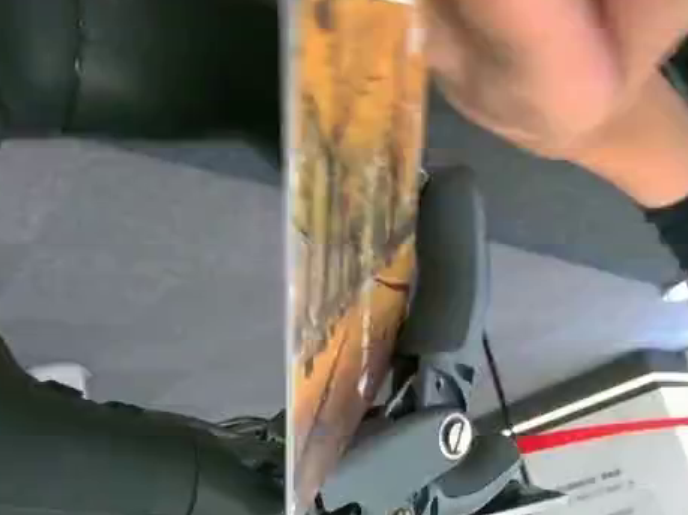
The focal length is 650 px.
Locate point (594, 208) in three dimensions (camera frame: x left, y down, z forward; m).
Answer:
(-0.994, -0.193, 2.522)

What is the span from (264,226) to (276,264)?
264 mm

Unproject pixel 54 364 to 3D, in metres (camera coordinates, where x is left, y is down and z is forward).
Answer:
(1.215, 0.456, 2.790)

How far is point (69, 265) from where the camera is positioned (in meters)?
2.145

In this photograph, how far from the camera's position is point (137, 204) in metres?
1.924

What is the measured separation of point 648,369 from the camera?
15.291 feet

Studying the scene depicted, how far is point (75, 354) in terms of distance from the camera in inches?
108.20

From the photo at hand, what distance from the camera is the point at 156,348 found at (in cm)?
285.1

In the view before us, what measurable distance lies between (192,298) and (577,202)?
1515 millimetres

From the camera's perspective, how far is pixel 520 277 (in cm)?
298.2

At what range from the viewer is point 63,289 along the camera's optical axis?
2263 mm

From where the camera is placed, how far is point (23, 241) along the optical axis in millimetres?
1974

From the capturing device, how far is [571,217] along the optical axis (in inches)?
100.42

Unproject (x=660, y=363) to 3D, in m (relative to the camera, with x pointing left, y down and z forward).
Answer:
(-2.402, 0.800, 4.720)

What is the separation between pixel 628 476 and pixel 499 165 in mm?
3430

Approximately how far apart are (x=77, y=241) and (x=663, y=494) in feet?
13.715
